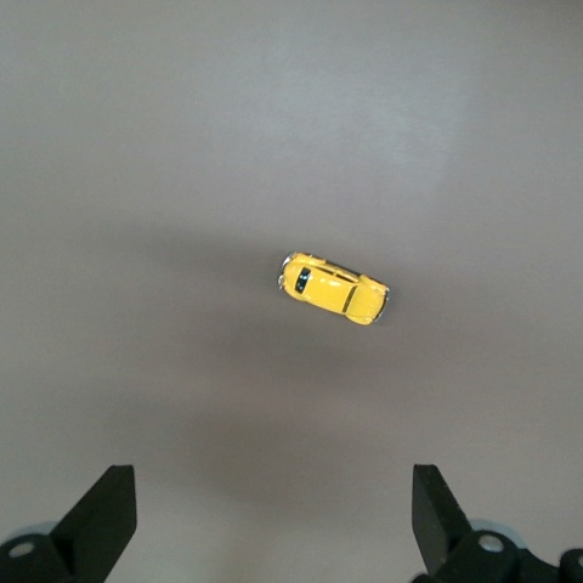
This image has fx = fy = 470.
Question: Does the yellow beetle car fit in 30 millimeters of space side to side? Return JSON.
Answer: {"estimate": false}

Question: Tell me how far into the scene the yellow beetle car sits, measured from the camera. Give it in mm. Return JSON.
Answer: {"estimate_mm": 463}

